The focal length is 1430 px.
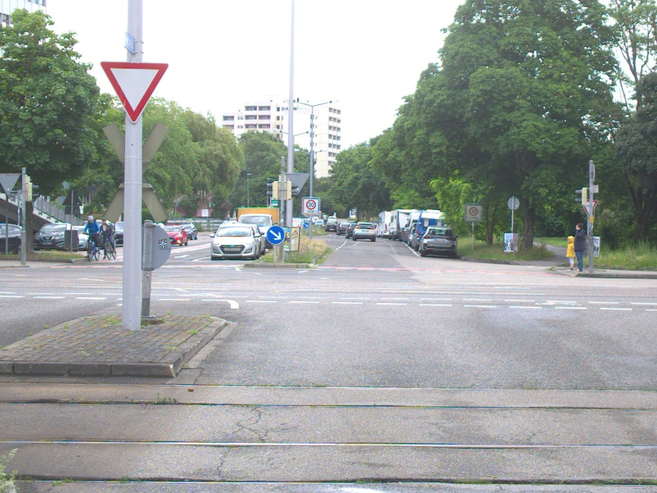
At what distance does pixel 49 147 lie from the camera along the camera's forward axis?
167 feet

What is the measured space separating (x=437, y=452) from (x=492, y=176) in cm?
5847

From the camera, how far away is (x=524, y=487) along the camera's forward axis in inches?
328

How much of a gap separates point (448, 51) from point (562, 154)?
770 cm

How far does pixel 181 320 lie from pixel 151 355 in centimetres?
438

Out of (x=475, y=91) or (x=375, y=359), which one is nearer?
(x=375, y=359)

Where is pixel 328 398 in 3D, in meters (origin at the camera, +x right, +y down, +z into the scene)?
(0.00, 1.32, 12.44)

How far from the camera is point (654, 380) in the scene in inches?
550

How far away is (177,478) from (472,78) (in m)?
59.3

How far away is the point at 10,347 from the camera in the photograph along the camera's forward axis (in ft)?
52.3

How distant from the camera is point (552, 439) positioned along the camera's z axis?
10.3 m

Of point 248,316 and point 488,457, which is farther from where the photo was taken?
point 248,316

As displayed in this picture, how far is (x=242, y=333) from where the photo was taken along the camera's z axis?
17905 mm

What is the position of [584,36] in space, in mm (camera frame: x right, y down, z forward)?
(11842, -9657, 65948)

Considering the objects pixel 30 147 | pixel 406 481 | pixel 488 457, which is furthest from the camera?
pixel 30 147

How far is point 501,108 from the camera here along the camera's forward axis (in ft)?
213

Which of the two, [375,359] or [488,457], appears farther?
[375,359]

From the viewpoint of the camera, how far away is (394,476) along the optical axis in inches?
341

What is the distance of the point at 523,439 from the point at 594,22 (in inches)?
2302

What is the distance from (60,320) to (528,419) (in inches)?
373

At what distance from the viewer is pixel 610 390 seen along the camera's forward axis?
1345 centimetres

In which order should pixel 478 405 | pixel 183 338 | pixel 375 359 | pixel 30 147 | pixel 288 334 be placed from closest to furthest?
pixel 478 405 → pixel 375 359 → pixel 183 338 → pixel 288 334 → pixel 30 147

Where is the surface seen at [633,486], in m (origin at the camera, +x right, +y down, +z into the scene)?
(1.81, 1.41, 8.46)
